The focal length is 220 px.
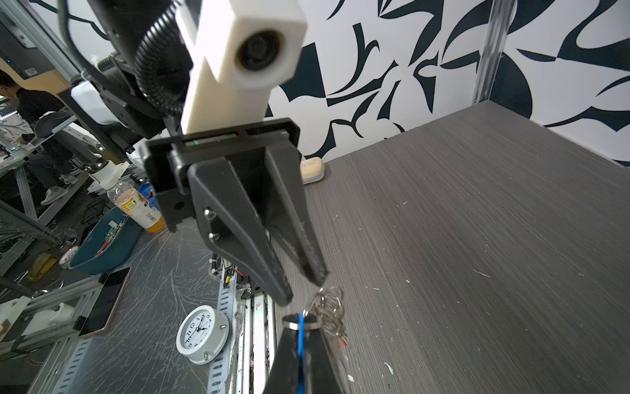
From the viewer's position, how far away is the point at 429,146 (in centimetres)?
60.4

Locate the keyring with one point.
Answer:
[329, 307]

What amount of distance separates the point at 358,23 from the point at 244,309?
2.230 feet

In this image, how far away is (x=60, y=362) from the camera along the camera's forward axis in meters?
0.507

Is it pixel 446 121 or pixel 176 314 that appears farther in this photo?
pixel 446 121

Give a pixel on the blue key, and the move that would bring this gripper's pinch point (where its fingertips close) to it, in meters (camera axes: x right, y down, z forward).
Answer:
[300, 340], offset (0.001, -0.004, -0.017)

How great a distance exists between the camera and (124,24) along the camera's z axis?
131mm

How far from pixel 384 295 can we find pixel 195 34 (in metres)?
0.426

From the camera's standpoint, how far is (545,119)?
0.546 m

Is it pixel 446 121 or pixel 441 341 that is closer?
pixel 441 341

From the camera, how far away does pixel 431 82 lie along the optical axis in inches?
26.04

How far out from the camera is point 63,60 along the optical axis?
492 millimetres

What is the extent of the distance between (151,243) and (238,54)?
777 millimetres

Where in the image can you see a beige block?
(311,170)

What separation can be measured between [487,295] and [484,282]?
2.0cm

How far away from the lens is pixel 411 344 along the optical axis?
0.338 m

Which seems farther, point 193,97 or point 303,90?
point 303,90

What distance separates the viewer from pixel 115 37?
0.138 metres

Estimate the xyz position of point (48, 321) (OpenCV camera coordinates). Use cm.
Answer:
(-69.3, 31.4, 60.3)

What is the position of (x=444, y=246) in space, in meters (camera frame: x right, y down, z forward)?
(0.275, 0.083, 0.419)
